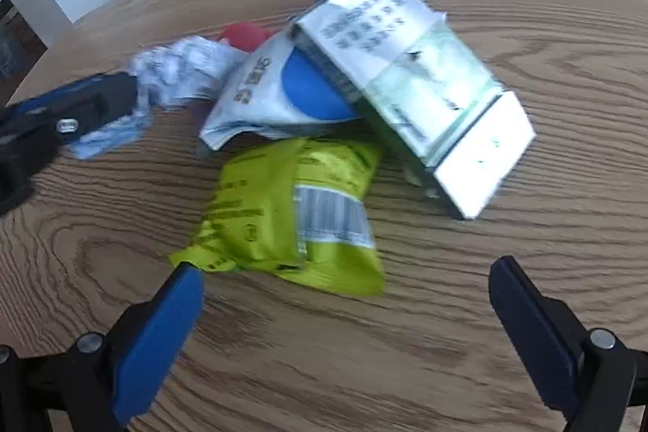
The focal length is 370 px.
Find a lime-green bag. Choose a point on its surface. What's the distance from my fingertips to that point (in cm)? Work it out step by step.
Where the fingertips would meet: at (350, 267), depth ≈ 12.9 cm
Lime-green bag: at (287, 214), depth ≈ 11.9 cm
Forward = object depth - fingertip depth = 11.9 - 12.9 = -1.0 cm
Right of the fingertips ≈ -2.1 cm
Down from the fingertips ≈ -2.1 cm
Straight-line distance = sqrt(forward^2 + right^2 + down^2) = sqrt((-1.0)^2 + (-2.1)^2 + (-2.1)^2) = 3.1 cm
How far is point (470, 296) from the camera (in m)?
0.131
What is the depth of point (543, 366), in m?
0.069
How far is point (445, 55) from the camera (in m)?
0.138
